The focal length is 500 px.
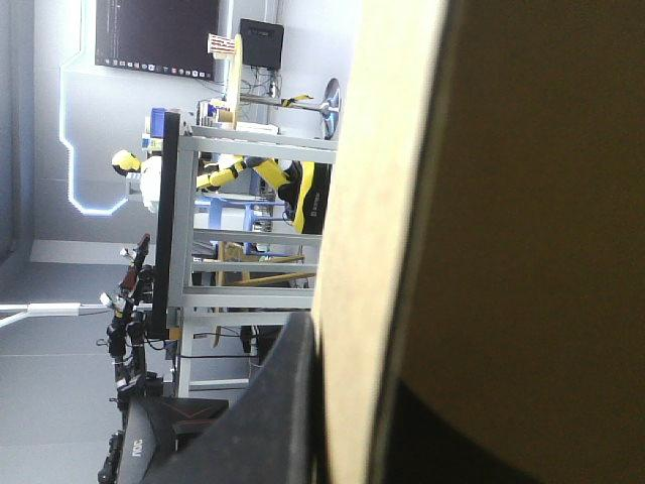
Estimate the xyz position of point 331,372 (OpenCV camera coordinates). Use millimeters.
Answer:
(2, 28, 91)

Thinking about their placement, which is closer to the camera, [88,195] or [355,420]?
[355,420]

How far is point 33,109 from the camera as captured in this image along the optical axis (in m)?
5.83

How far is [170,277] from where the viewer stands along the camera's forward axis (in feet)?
6.04

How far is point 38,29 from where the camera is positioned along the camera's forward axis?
567.6cm

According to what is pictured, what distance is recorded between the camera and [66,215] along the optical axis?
20.302 ft

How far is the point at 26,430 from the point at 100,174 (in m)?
3.75

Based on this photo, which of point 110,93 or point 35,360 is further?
point 110,93

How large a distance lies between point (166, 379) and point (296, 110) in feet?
10.51

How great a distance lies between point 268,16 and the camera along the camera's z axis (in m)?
6.12

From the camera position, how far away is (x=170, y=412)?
74.84 inches

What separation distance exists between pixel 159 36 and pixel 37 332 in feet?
11.94

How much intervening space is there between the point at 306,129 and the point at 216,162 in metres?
1.26

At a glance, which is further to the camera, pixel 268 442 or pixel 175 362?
pixel 175 362

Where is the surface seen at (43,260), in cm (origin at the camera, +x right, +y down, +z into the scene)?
(-328.3, 52.1, 602.0)

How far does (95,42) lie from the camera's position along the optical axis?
5.80 metres

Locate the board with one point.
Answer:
(433, 202)

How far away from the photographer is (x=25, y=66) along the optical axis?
566.2cm
